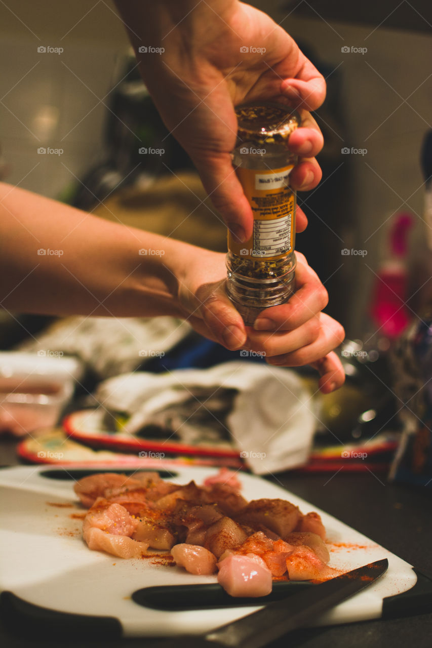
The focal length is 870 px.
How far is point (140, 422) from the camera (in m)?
0.842
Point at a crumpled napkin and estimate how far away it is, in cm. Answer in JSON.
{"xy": [245, 419], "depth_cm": 82.9}
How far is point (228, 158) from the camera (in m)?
0.540
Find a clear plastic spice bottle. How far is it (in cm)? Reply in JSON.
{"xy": [269, 210], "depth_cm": 53.6}
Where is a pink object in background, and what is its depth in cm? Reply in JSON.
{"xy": [392, 282], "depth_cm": 103.4}
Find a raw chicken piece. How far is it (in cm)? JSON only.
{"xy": [111, 485], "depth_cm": 65.5}
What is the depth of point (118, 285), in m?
0.698
